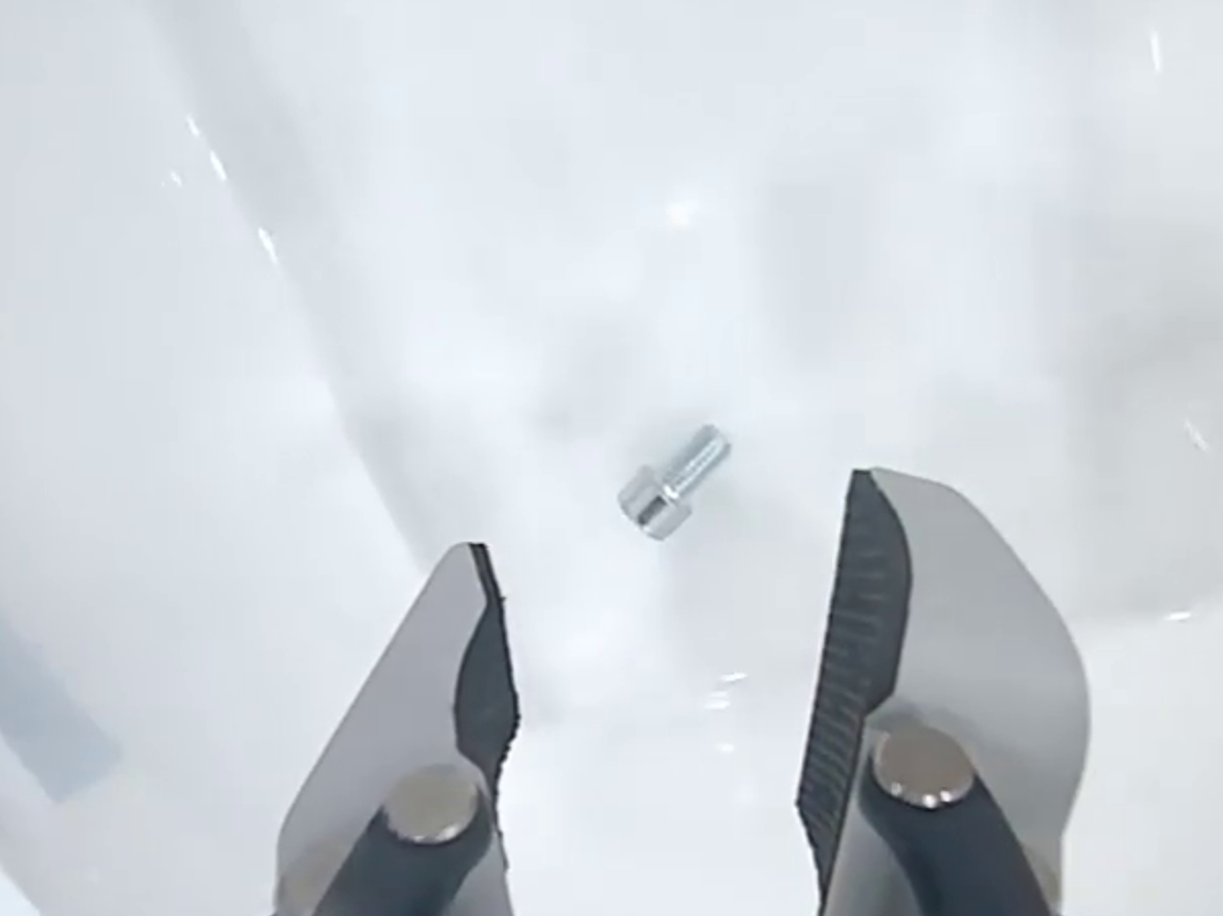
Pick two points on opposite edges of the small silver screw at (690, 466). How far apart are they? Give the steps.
True span: about 2.6 cm
Opposite edges: (634, 523), (724, 433)
Span in pixels = sqrt((724 - 634)^2 + (523 - 433)^2) = 127 px
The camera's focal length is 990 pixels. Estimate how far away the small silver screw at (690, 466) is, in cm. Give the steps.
Distance from the camera = focal length * true span / span in pixels = 990 * 2.6 / 127 = 20.3 cm
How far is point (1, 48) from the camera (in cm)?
16.8
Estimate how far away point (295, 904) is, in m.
0.080
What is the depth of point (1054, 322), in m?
0.176
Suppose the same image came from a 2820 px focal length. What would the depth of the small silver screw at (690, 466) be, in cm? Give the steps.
Distance from the camera = focal length * true span / span in pixels = 2820 * 2.6 / 127 = 57.7 cm
